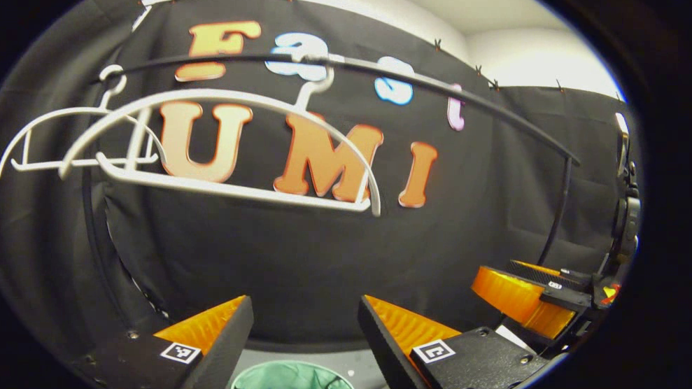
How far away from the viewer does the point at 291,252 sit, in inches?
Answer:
Maybe 31.2in.
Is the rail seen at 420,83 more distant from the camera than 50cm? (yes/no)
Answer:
No
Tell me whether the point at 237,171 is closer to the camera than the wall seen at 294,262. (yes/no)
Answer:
Yes
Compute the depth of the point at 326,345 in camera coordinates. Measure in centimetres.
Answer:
Maybe 99.1cm.
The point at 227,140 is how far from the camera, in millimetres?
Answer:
It's about 613mm away.
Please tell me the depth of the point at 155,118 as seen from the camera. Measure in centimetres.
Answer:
Around 47.9cm.
